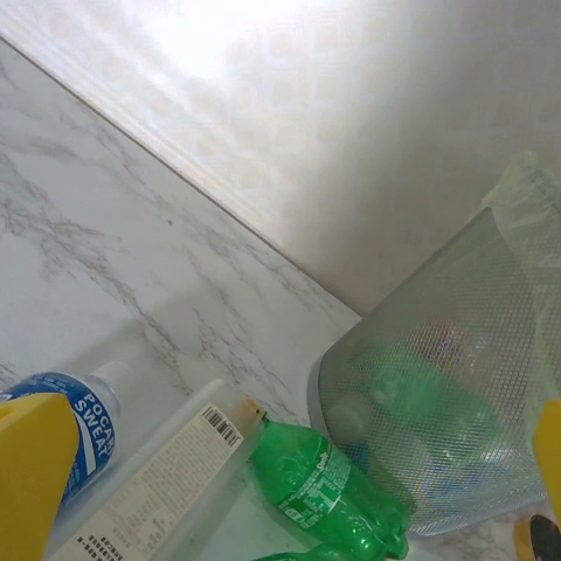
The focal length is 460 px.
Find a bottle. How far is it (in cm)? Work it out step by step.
Location: (307, 479)
Opposite edges: (303, 528), (354, 466)
Apparent size = √((354 − 303)² + (528 − 466)²) = 80 px
Real size ≈ 5.6 cm
Depth = focal length × real size / apparent size = 460 × 5.6 / 80 = 32.2 cm
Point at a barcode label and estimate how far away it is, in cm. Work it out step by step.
Location: (222, 426)
Opposite edges: (206, 408), (237, 441)
Apparent size = √((237 − 206)² + (441 − 408)²) = 45 px
Real size ≈ 2.9 cm
Depth = focal length × real size / apparent size = 460 × 2.9 / 45 = 29.6 cm
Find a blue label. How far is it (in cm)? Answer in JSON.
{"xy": [92, 415], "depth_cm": 23.0}
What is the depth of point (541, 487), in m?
0.334
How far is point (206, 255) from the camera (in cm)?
48.9
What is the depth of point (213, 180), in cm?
56.1
